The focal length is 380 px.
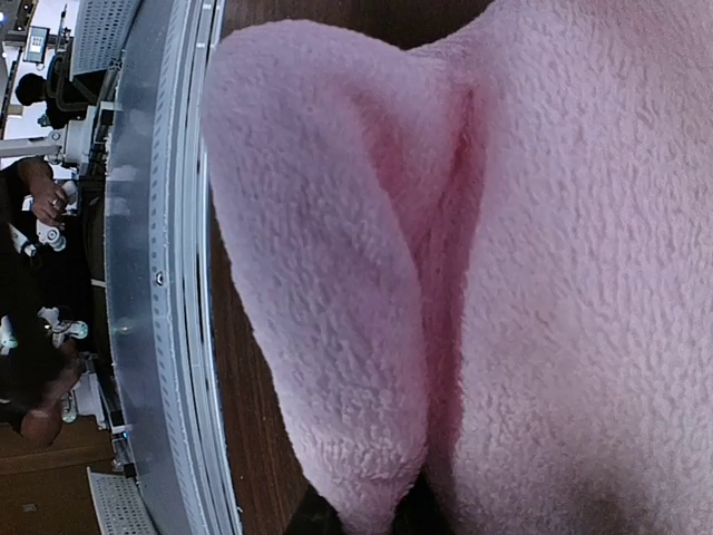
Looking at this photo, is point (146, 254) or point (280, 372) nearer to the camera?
point (280, 372)

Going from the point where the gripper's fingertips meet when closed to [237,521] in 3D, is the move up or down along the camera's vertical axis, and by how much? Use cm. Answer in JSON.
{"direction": "down", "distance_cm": 10.9}

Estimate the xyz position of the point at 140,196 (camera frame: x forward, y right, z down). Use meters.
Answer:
(0.310, -0.207, -0.064)

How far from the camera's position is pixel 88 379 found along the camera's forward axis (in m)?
0.720

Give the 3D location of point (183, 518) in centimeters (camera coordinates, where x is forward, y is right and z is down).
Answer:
(30.7, -19.0, 26.9)

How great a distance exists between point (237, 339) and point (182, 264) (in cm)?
8.5

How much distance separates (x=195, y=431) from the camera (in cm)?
23.1

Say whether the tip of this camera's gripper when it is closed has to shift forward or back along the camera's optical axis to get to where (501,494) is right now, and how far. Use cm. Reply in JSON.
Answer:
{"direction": "back", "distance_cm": 3.4}

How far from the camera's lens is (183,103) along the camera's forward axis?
0.736ft

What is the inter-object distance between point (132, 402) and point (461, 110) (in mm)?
563

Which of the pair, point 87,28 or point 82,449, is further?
point 82,449

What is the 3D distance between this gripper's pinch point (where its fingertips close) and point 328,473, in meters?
0.038

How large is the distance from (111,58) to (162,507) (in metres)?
0.803

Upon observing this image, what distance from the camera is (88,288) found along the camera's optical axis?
76.9 centimetres

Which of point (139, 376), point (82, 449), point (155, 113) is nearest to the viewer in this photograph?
point (155, 113)

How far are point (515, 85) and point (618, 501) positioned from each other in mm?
76

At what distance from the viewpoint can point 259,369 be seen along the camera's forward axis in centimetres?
15.3

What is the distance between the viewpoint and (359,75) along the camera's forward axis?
0.188 feet

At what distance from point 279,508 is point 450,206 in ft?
0.535

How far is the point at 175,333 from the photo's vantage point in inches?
9.27

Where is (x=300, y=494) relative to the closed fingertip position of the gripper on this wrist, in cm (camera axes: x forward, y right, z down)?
(4.5, -2.7, 4.1)

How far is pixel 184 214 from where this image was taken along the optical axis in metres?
0.216

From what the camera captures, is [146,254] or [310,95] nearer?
[310,95]

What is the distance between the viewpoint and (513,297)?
6.1cm

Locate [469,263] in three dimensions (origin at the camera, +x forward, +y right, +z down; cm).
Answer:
(6.6, 1.9, 0.0)

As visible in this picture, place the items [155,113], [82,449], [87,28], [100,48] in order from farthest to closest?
[82,449] > [100,48] > [87,28] > [155,113]

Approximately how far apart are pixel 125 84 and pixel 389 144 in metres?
0.606
